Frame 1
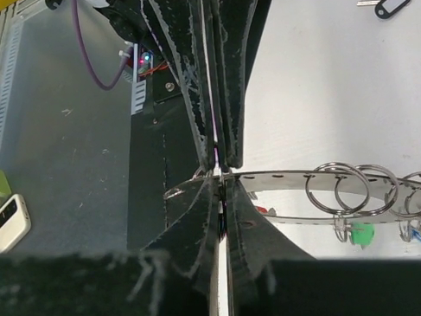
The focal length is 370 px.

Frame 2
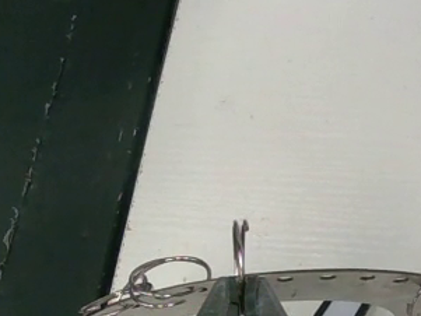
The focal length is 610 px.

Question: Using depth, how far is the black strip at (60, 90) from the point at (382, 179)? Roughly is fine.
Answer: 22 centimeters

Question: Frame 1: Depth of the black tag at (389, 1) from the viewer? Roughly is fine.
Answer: 42 centimeters

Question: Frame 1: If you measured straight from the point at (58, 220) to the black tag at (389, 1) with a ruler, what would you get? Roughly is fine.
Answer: 56 centimeters

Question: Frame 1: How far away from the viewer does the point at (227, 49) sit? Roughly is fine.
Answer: 11 centimeters

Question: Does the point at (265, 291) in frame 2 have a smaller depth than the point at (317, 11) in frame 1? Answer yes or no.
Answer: Yes

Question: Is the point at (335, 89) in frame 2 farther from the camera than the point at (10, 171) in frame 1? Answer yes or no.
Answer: No

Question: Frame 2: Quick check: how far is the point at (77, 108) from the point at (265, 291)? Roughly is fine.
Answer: 30 centimeters

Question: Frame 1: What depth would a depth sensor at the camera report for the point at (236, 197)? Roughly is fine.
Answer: 12 centimeters

